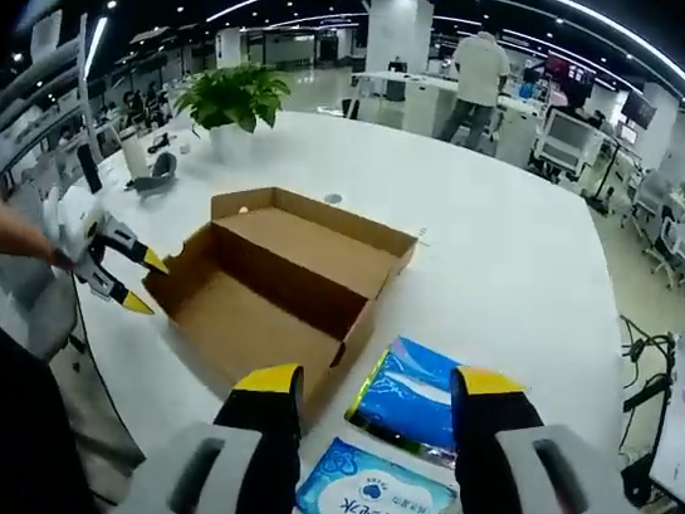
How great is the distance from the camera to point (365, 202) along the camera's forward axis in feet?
1.886

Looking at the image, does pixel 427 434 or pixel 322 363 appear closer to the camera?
pixel 427 434

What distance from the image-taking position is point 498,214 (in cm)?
55.2

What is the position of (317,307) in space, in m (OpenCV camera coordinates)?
(-0.033, 0.066, 0.343)

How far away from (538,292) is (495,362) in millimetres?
185

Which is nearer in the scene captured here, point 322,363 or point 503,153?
point 322,363

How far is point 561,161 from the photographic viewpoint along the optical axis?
162.0cm

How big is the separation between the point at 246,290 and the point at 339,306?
172mm

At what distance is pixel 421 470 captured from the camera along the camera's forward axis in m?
0.215

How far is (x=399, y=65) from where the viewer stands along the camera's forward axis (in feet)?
12.922

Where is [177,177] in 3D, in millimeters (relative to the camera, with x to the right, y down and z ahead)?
(-545, -250, 715)

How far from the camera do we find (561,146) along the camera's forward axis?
5.077 ft

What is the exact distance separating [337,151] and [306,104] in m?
3.871

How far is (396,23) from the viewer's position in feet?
11.488

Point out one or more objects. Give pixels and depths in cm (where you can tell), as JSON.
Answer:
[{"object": "potted plant", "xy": [234, 94], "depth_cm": 60.3}, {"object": "box", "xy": [255, 316], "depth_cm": 36.8}, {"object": "blue packet", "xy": [420, 396], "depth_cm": 22.8}, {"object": "wipes pack", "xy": [375, 503]}]

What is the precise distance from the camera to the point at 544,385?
0.264 m

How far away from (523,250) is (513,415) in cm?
52.1

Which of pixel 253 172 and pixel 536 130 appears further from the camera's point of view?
pixel 536 130
